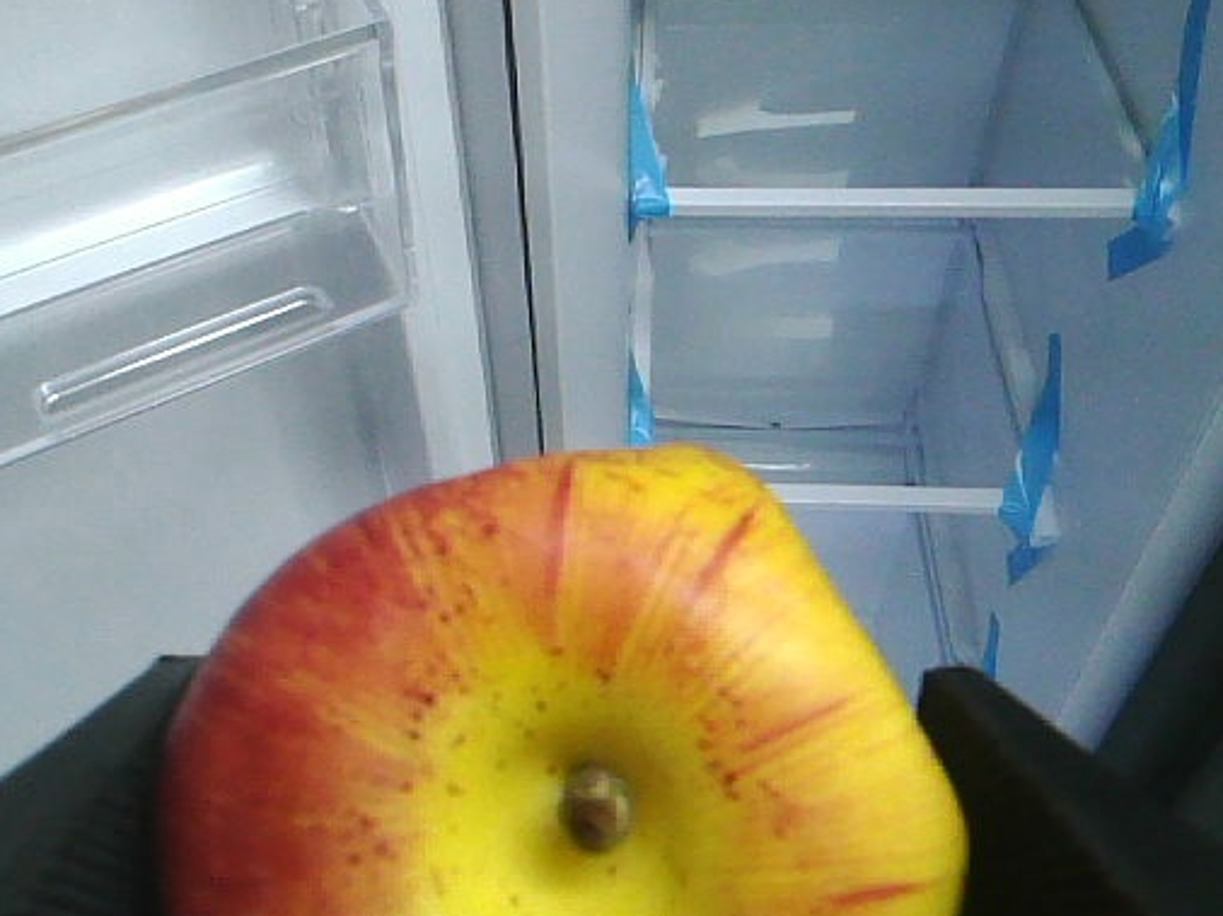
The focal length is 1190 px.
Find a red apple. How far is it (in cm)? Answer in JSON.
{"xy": [564, 793], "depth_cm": 9.5}
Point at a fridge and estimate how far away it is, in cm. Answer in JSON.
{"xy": [847, 204], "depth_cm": 65.3}
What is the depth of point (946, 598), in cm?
106.2
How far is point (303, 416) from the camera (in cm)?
44.8
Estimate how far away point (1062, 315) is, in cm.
81.2
